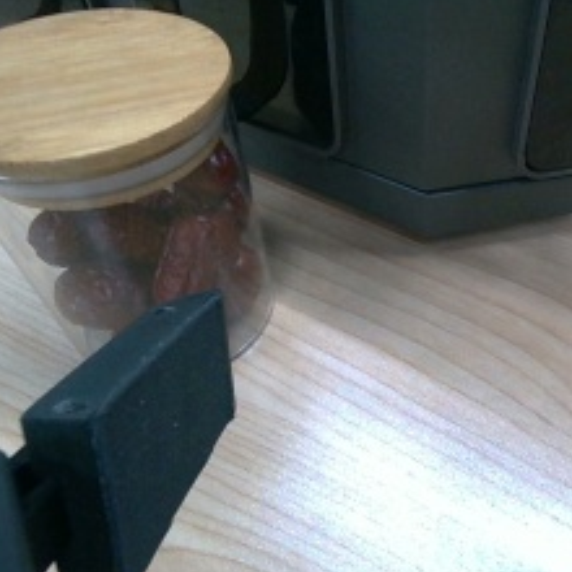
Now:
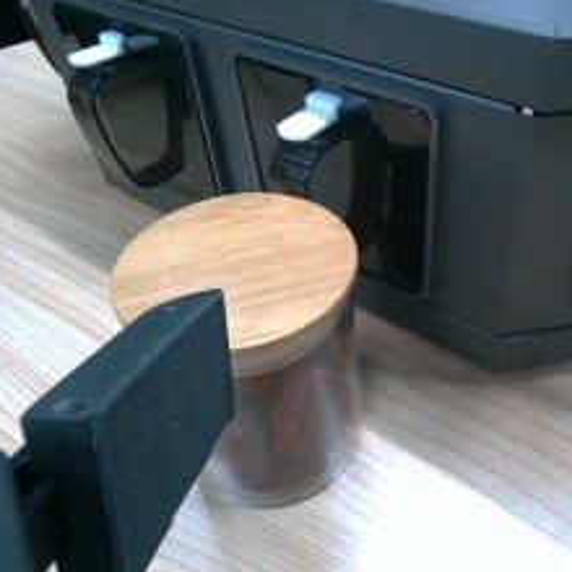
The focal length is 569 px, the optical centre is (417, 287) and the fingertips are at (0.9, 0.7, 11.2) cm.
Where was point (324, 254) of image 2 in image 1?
[188, 65]
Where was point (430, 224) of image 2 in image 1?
[336, 63]
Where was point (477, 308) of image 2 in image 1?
[396, 161]
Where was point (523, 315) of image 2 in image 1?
[450, 168]
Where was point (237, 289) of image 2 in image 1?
[71, 101]
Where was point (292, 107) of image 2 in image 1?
out of view
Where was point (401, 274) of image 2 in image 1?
[312, 126]
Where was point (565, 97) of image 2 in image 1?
out of view
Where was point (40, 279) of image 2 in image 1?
out of view
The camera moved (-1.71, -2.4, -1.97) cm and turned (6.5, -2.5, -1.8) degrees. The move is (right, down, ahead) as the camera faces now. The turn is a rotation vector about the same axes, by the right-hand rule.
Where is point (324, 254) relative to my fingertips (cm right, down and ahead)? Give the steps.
Same point in image 1: (188, 65)
Lens distortion: small
Without the rotation = (188, 65) rotated by (-6.5, 2.5, 1.8) degrees = (230, 133)
Parallax in y = 133 - 254 = -121 px
Pixels from centre = 133 - 287 = -154 px
Depth = (focal length × move down - pixels from centre × move ahead) / parallax = (569 × (-2.4) - (-154) × (-1.97)) / (-121) = (-1365.6 - 303.38) / (-121) = -1668.98 / (-121) = 13.8 cm
Right of the camera = (x - centre x) × depth / focal length = (324 - 417) × 13.8 / 569 = -2.3 cm
Down from the camera = (y - centre y) × depth / focal length = (254 - 287) × 13.8 / 569 = -0.8 cm
Offset = (right, down, depth) - fingertips = (-2.3, -0.8, 13.8) - (0.9, 0.7, 11.2) = (-3.2, -1.5, 2.6) cm
Between the fingers? no
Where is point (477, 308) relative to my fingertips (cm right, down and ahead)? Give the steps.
Same point in image 1: (396, 161)
Lens distortion: small
Without the rotation = (396, 161) rotated by (-6.5, 2.5, 1.8) degrees = (424, 227)
Parallax in y = 227 - 308 = -81 px
Pixels from centre = 227 - 287 = -60 px
Depth = (focal length × move down - pixels from centre × move ahead) / parallax = (569 × (-2.4) - (-60) × (-1.97)) / (-81) = (-1365.6 - 118.2) / (-81) = -1483.8 / (-81) = 18.3 cm
Right of the camera = (x - centre x) × depth / focal length = (477 - 417) × 18.3 / 569 = 1.9 cm
Down from the camera = (y - centre y) × depth / focal length = (308 - 287) × 18.3 / 569 = 0.7 cm
Offset = (right, down, depth) - fingertips = (1.9, 0.7, 18.3) - (0.9, 0.7, 11.2) = (1.0, 0.0, 7.1) cm
Between the fingers? no
